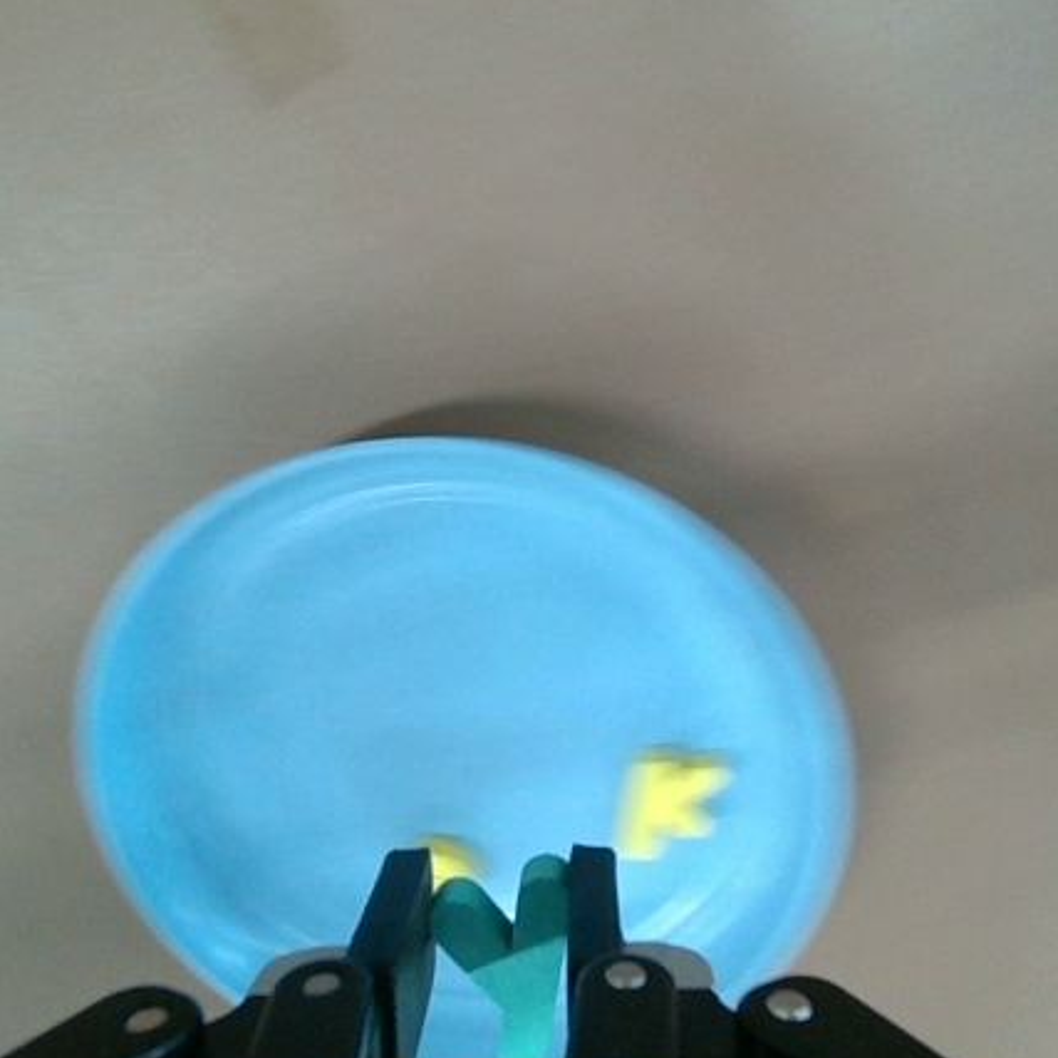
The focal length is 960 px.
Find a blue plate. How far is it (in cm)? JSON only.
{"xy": [395, 642], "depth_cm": 25.7}
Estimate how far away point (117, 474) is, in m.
0.25
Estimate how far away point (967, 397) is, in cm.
22.7
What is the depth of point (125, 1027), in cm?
10.7
